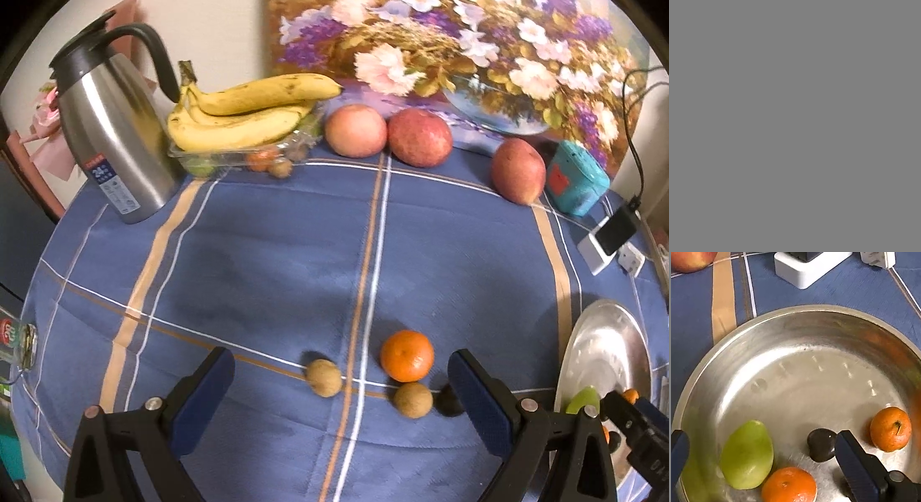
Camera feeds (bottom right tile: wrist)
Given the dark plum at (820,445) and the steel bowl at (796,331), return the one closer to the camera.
dark plum
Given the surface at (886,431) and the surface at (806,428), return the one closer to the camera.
surface at (886,431)
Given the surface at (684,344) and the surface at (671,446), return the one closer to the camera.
surface at (671,446)
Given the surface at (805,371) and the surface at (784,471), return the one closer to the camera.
surface at (784,471)
